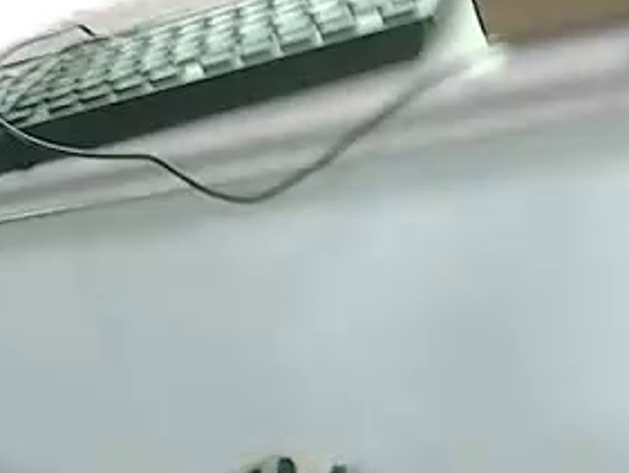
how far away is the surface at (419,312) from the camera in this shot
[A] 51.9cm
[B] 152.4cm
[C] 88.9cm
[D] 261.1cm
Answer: A
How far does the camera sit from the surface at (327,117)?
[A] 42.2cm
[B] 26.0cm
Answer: A
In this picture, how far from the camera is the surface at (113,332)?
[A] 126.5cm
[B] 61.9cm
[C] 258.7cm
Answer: B
